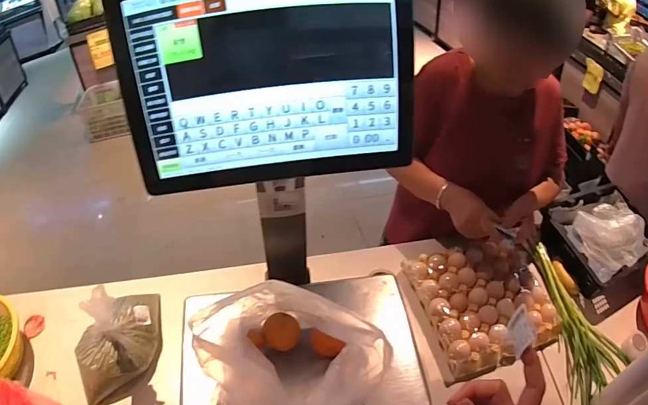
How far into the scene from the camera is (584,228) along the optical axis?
947mm

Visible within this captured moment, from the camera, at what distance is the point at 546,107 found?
82.2 cm

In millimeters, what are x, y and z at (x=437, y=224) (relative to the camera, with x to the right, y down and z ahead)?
(279, 48, 974)

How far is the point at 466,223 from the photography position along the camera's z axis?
79.2cm

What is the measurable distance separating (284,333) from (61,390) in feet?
1.643

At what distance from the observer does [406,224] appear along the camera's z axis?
1.059 metres

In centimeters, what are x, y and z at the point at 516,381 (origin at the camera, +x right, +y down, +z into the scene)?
(39.6, 33.2, 69.1)

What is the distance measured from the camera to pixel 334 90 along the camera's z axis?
0.482 meters

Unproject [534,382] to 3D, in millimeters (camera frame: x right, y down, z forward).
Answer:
(182, 139, 285)

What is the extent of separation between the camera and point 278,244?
2.143 feet

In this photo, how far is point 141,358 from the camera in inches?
26.09

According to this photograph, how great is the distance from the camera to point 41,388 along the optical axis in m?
0.620

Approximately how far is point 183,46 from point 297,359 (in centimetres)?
43.6

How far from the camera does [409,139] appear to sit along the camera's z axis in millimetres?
528

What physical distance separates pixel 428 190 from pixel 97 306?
67.9cm
